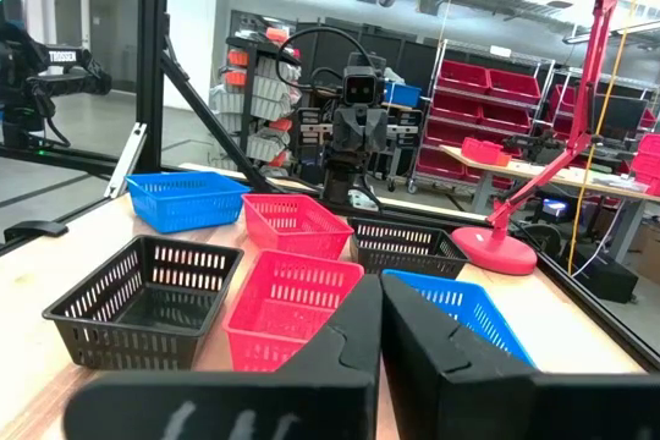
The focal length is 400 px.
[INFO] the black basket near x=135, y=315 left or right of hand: left
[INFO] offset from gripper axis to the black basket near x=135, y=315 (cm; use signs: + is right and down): [-19.8, 15.2]
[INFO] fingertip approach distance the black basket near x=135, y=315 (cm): 21.1
